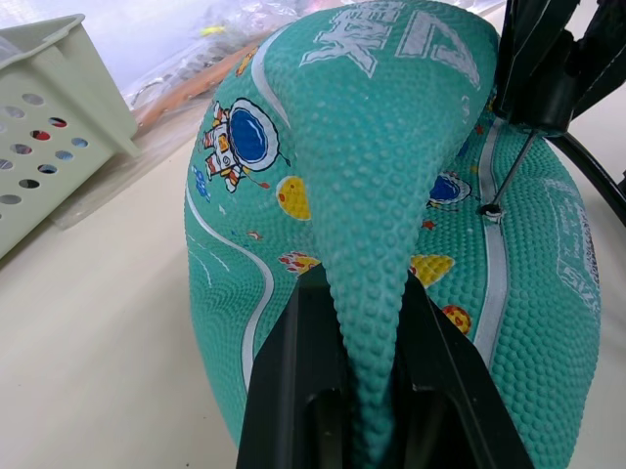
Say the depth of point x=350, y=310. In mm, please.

61

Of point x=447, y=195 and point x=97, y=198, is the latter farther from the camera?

yes

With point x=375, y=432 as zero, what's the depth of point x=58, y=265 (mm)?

237

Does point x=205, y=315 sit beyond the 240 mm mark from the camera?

no

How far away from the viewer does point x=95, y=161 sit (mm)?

354

